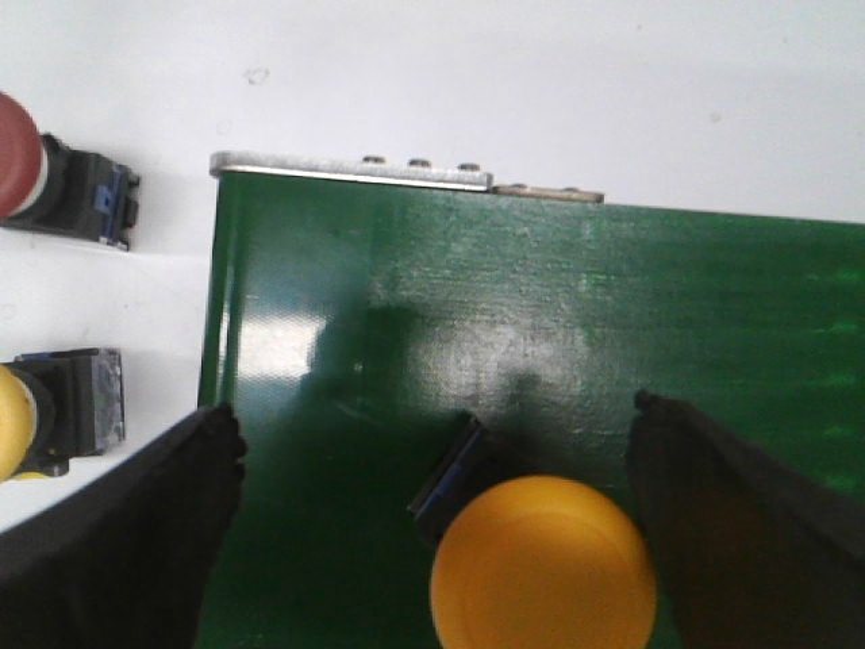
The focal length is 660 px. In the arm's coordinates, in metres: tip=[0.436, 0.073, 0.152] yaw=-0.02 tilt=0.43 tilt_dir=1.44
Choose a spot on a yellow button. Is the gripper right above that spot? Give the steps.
Yellow button: at (542, 567)
Going straight down, the gripper lands at: (412, 432)
Error right in the image ≈ 0.018 m
Error up in the image ≈ -0.012 m
Image right, in the arm's axes = (cos(yaw), sin(yaw)) = (cos(-0.02), sin(-0.02)) = (1.000, -0.020)
Image up, in the arm's axes = (-sin(yaw), cos(yaw)) = (0.020, 1.000)
Move = error right * image right + error up * image up = 0.018 * (1.000, -0.020) + (-0.012) * (0.020, 1.000) = (0.018, -0.012) m
New position = tip + move = (0.436, 0.073) + (0.018, -0.012) = (0.454, 0.061) m
Length of the move = sqrt(0.018^2 + (-0.012)^2) = 0.022 m
Lined up (within 0.02 m)? 0.022 >= 0.02, so no
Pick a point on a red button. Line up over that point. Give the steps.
Red button: at (19, 134)
Going straight down, the gripper lands at: (412, 432)
Error right in the image ≈ -0.108 m
Error up in the image ≈ 0.077 m
Image right, in the arm's axes = (cos(yaw), sin(yaw)) = (cos(-0.02), sin(-0.02)) = (1.000, -0.020)
Image up, in the arm's axes = (-sin(yaw), cos(yaw)) = (0.020, 1.000)
Move = error right * image right + error up * image up = -0.108 * (1.000, -0.020) + 0.077 * (0.020, 1.000) = (-0.106, 0.079) m
New position = tip + move = (0.436, 0.073) + (-0.106, 0.079) = (0.330, 0.152) m
Length of the move = sqrt((-0.106)^2 + 0.079^2) = 0.132 m
Lined up to begin with (within 0.02 m)? 0.132 >= 0.02, so no
